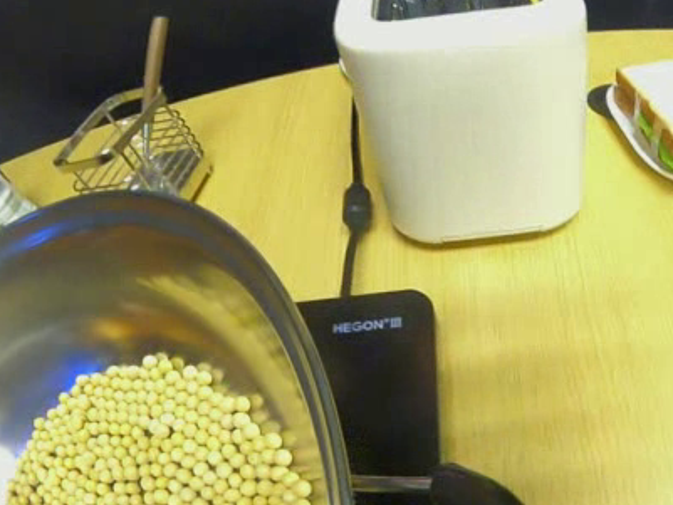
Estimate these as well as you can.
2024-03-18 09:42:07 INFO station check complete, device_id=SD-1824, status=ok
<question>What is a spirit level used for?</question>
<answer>A spirit level is used to check whether a surface is perfectly horizontal or vertical.</answer>
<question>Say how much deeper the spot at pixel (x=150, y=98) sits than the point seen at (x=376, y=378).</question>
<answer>around 19.0cm</answer>
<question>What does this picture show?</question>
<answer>It shows a metal pan of small round yellow beans above a wooden table, with a white container, a black device, a wire basket and a sandwich nearby.</answer>
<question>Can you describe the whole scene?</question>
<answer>A light wooden table with a curved edge stands against a dark background. A shiny metal pan of pale yellow beans fills the lower left, partly covering a flat black device with a cord. A white container stands behind the device, with a wire basket to the left and part of a sandwich at the right edge.</answer>
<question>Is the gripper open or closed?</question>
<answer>Can't tell; no jaws are clearly visible.</answer>
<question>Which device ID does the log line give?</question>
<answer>The device ID is SD-1824.</answer>
